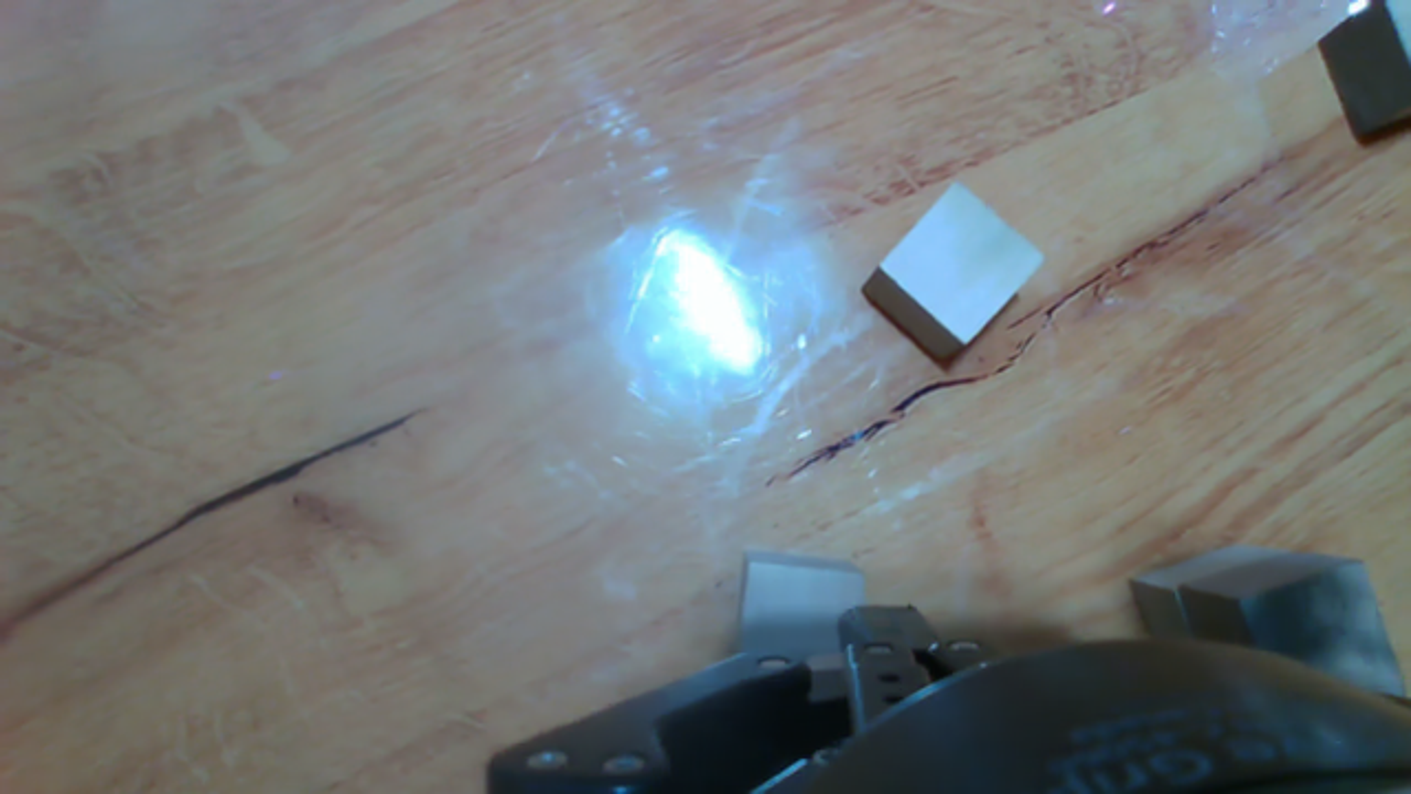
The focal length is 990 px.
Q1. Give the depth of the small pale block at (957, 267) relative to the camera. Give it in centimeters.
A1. 24.9 cm.

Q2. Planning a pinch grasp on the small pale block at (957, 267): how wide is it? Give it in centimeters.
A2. 3.9 cm.

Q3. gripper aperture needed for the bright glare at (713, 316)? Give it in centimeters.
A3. 1.9 cm.

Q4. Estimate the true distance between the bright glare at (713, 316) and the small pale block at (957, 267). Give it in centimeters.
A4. 6.9 cm.

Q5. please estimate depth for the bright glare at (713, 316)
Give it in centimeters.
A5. 27.9 cm.

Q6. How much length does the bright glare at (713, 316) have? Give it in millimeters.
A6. 45 mm.

